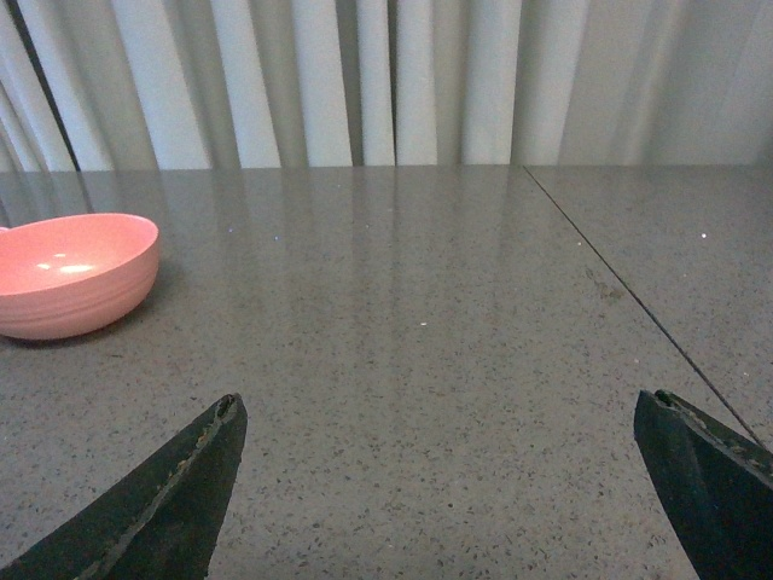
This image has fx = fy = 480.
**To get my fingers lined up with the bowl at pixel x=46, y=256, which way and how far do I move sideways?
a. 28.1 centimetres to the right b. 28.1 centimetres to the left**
b

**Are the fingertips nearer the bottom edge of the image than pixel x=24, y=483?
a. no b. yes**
a

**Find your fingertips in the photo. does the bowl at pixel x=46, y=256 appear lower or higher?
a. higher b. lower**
a

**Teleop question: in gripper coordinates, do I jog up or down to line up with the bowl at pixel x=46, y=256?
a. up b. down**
b

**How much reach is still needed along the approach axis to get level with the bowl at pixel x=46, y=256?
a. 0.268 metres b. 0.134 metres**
a

